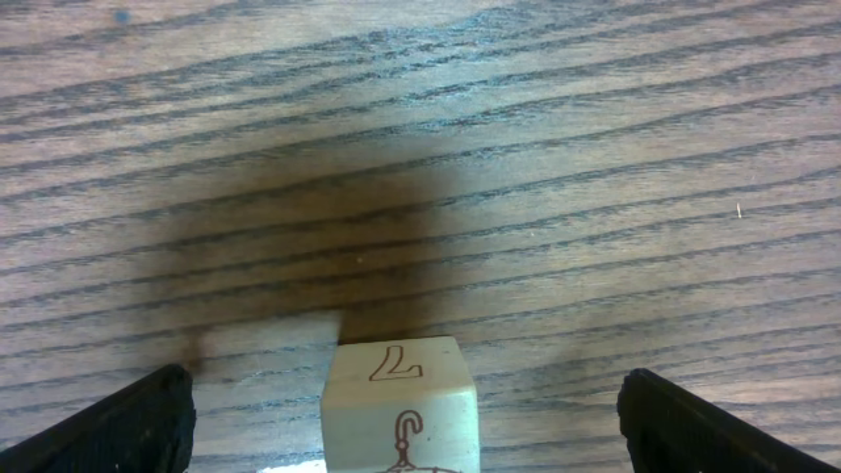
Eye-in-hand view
What is the separation between the fingertips and the cube? Reply in plain English. The cube sits 1.5 cm from the gripper's fingertips.
